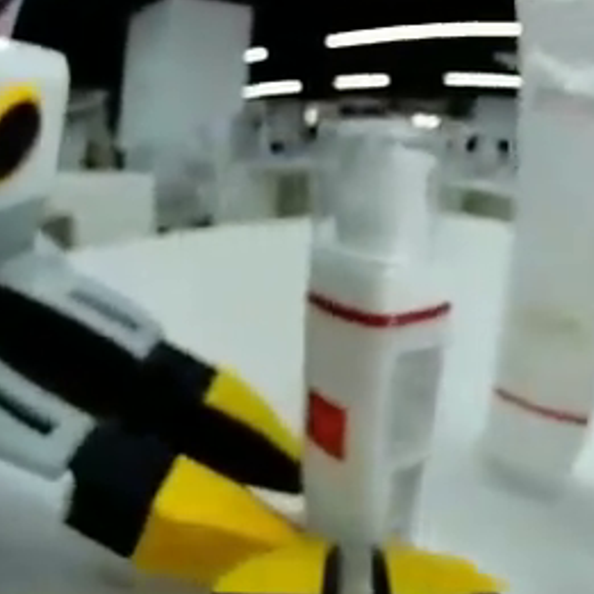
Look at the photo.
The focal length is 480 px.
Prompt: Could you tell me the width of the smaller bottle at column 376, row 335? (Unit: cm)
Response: It's about 3.0cm across.

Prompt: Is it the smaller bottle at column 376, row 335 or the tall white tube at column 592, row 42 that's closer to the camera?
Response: The smaller bottle, it seems.

